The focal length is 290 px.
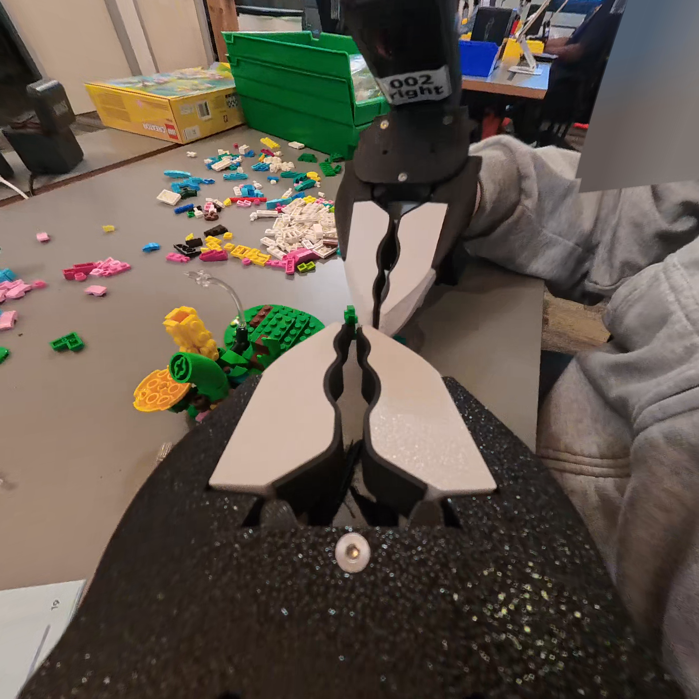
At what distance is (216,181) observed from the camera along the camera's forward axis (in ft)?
1.34

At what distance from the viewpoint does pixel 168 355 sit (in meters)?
0.21

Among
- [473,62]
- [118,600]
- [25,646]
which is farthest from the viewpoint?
[473,62]

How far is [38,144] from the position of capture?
37.3 cm

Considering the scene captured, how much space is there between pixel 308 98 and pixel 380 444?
56.9 cm

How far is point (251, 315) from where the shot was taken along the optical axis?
235 mm

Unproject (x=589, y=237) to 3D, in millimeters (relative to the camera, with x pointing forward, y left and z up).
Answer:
(271, -222, 104)

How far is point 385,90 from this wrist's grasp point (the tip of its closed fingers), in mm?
147

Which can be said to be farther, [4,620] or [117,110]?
[117,110]

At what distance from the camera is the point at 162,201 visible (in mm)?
358

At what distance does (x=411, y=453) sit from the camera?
71 millimetres

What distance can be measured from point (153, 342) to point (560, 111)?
10.600 ft

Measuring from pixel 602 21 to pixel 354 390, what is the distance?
122.47 inches

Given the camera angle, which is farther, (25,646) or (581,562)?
(25,646)

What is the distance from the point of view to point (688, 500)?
0.13m

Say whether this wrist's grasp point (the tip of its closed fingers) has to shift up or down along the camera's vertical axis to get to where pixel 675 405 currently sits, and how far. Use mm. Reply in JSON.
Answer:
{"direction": "down", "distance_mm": 35}

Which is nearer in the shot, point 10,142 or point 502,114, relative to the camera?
point 10,142

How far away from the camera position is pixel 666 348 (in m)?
0.16

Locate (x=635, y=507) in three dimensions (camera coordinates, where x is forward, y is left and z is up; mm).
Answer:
(151, -147, -81)

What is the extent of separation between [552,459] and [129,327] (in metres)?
0.34

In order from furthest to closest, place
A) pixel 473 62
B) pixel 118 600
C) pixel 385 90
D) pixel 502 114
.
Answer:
pixel 502 114 → pixel 473 62 → pixel 385 90 → pixel 118 600

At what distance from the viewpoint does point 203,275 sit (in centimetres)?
27.0

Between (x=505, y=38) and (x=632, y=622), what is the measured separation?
7.705 ft

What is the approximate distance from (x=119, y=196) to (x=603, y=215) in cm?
53.1

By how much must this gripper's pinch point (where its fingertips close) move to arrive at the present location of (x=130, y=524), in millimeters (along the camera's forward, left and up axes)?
(-87, 43, -43)

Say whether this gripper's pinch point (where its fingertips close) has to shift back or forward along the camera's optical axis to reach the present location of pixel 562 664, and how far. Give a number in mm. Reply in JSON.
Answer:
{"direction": "back", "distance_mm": 105}

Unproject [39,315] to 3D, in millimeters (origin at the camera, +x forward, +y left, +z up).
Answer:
(230, 243, 27)
